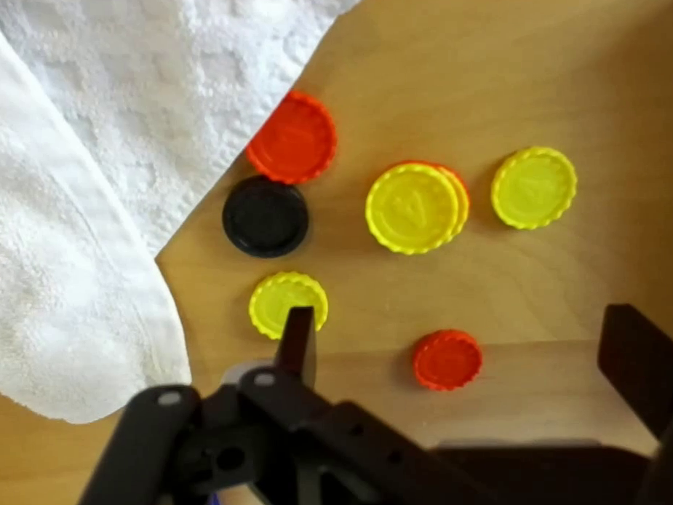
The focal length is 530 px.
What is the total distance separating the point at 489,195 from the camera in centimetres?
20.2

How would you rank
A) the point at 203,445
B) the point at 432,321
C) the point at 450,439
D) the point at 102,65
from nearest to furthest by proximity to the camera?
the point at 203,445 < the point at 102,65 < the point at 432,321 < the point at 450,439

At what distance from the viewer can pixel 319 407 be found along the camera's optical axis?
0.099m

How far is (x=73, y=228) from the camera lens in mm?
193

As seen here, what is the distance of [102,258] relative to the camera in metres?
0.199

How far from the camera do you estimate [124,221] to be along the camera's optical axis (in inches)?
7.62

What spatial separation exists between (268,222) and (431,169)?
63mm

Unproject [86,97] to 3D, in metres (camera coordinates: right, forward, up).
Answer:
(-0.080, 0.176, 0.050)

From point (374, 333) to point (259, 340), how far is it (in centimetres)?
5.0

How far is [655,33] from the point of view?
175 millimetres

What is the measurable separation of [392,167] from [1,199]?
0.437 ft

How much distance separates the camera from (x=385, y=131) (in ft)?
0.619

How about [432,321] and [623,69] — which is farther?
[432,321]

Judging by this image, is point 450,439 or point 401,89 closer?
point 401,89

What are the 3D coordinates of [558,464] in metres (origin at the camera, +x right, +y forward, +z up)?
(0.038, 0.089, -0.036)

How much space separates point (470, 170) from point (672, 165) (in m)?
0.079

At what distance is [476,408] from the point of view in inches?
10.24

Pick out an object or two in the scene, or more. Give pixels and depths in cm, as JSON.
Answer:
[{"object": "white cloth", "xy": [60, 180], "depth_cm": 18.1}, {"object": "yellow disc", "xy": [411, 208], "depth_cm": 18.3}]
